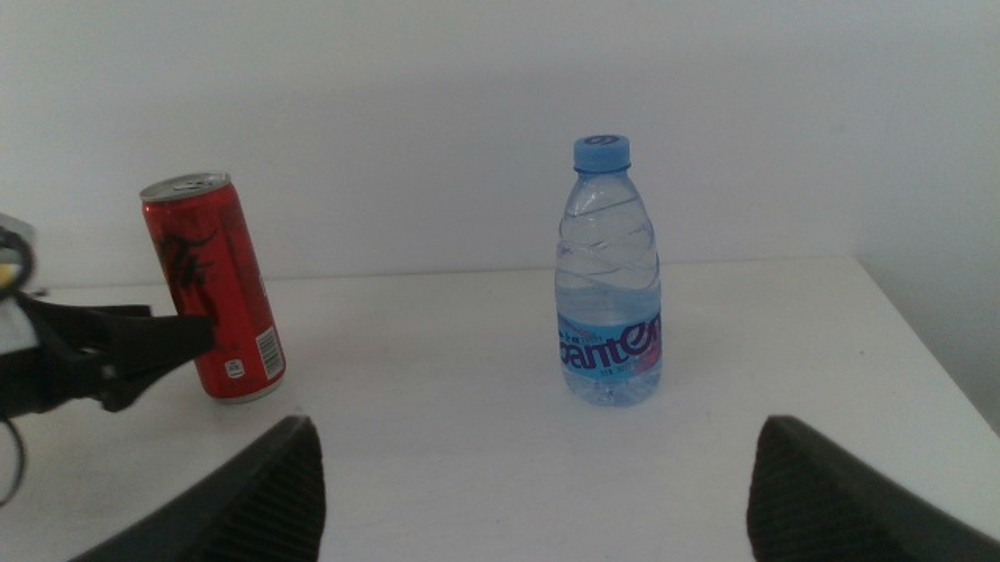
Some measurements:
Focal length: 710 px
Q1. I need the length of the can.
A. 50 mm
B. 153 mm
C. 88 mm
D. 268 mm
A1. B

